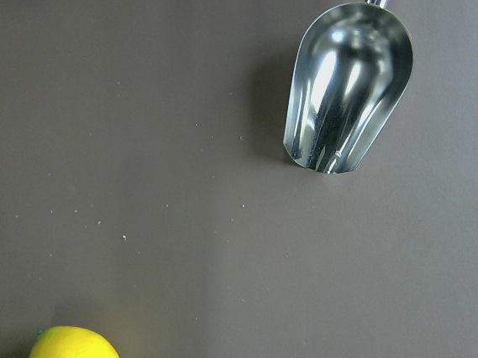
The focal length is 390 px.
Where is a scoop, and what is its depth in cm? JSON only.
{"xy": [354, 64], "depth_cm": 35.3}
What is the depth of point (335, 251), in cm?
36.4
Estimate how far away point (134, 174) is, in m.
0.364
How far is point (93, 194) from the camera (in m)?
0.362
